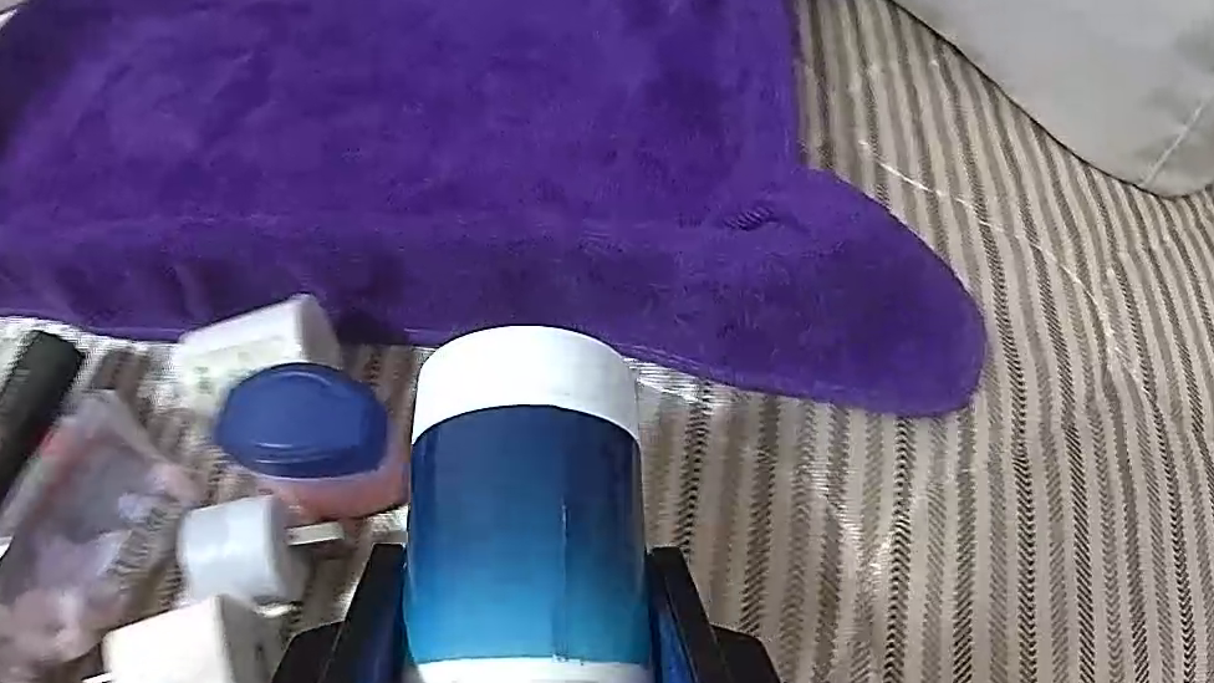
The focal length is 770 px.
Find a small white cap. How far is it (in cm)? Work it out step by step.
Location: (499, 366)
Endpoints: (417, 383), (634, 383)
Size in the image = 634 - 417 = 217 px
True size ~ 3.2 cm
Depth = focal length * true size / size in the image = 770 * 3.2 / 217 = 11.4 cm
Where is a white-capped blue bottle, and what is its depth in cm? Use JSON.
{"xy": [526, 681], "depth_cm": 8.5}
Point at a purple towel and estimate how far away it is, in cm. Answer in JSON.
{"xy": [444, 102], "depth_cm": 23.0}
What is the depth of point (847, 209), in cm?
14.3
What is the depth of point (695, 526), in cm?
15.7
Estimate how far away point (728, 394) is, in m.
0.171
